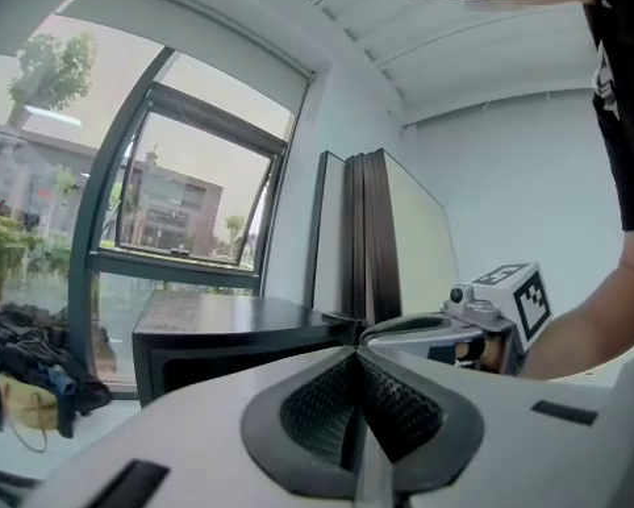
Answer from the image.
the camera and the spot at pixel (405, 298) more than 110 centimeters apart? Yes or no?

No

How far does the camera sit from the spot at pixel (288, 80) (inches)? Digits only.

44.2

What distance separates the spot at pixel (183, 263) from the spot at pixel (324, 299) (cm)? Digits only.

70.8

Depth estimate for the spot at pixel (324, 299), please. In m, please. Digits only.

0.899

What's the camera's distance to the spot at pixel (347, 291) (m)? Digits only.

0.879

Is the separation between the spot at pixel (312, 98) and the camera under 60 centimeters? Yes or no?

No

